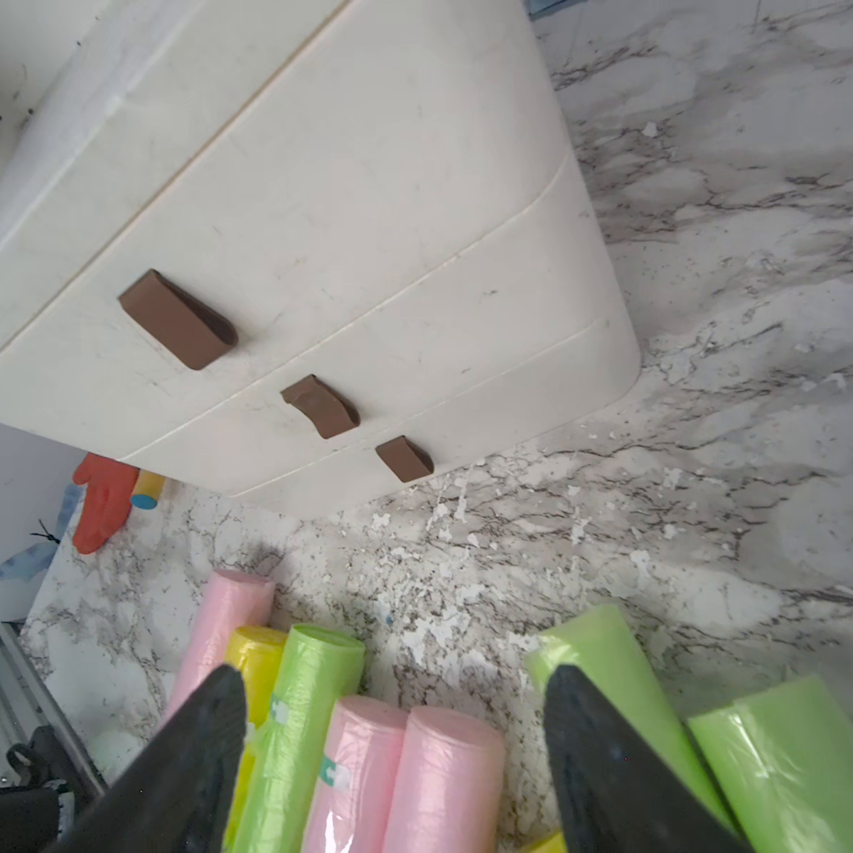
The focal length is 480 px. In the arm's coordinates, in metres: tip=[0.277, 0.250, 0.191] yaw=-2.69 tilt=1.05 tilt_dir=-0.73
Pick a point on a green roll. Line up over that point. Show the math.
Green roll: pixel (814, 797)
Where the gripper would land: (594, 691)
Error right in the image ≈ 0.071 m
Error up in the image ≈ -0.028 m
Image right, in the arm's axes = (cos(yaw), sin(yaw)) = (cos(-2.69), sin(-2.69)) = (-0.900, -0.436)
Image up, in the arm's axes = (-sin(yaw), cos(yaw)) = (0.436, -0.900)
Move = error right × image right + error up × image up = 0.071 × (-0.900, -0.436) + (-0.028) × (0.436, -0.900) = (-0.076, -0.006) m
Goal = tip + move = (0.277, 0.250) + (-0.076, -0.006) = (0.201, 0.244) m
Distance to move = √((-0.076)² + (-0.006)²) = 0.076 m
Lined up to begin with (within 0.02 m)? 0.076 ≥ 0.02, so no
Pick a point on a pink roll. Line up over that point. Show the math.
Pink roll: pixel (355, 786)
Where the gripper would land: (594, 691)
Error right in the image ≈ -0.112 m
Error up in the image ≈ -0.040 m
Image right, in the arm's axes = (cos(yaw), sin(yaw)) = (cos(-2.69), sin(-2.69)) = (-0.900, -0.436)
Image up, in the arm's axes = (-sin(yaw), cos(yaw)) = (0.436, -0.900)
Move = error right × image right + error up × image up = -0.112 × (-0.900, -0.436) + (-0.040) × (0.436, -0.900) = (0.083, 0.085) m
Goal = tip + move = (0.277, 0.250) + (0.083, 0.085) = (0.360, 0.335) m
Distance to move = √(0.083² + 0.085²) = 0.119 m
Lined up to begin with (within 0.02 m)? 0.119 ≥ 0.02, so no
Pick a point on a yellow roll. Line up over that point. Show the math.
Yellow roll: pixel (256, 644)
Where the gripper would land: (594, 691)
Error right in the image ≈ -0.191 m
Error up in the image ≈ 0.023 m
Image right, in the arm's axes = (cos(yaw), sin(yaw)) = (cos(-2.69), sin(-2.69)) = (-0.900, -0.436)
Image up, in the arm's axes = (-sin(yaw), cos(yaw)) = (0.436, -0.900)
Move = error right × image right + error up × image up = -0.191 × (-0.900, -0.436) + 0.023 × (0.436, -0.900) = (0.182, 0.063) m
Goal = tip + move = (0.277, 0.250) + (0.182, 0.063) = (0.459, 0.313) m
Distance to move = √(0.182² + 0.063²) = 0.193 m
Lined up to begin with (within 0.02 m)? 0.193 ≥ 0.02, so no
